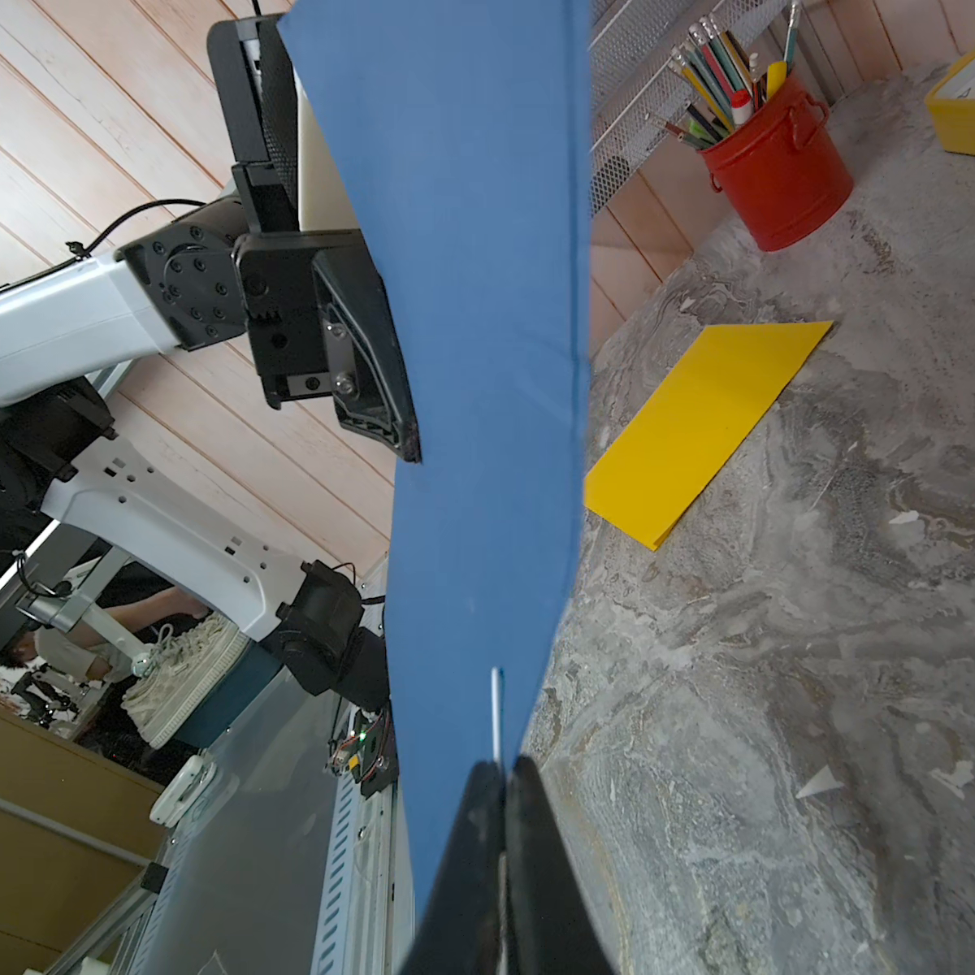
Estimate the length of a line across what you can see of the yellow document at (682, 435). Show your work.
Real span ≈ 20.9 cm
Edges: (613, 523), (772, 324)
Span in pixels = √((772 − 613)² + (523 − 324)²) = 255 px
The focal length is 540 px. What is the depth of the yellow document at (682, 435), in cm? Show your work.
Depth = focal length × real span / span in pixels = 540 × 20.9 / 255 = 44.3 cm
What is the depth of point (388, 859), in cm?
42.2
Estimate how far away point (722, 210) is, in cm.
68.0
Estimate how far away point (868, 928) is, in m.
0.198
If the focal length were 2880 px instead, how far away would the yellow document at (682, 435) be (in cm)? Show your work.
Depth = focal length × real span / span in pixels = 2880 × 20.9 / 255 = 236.0 cm
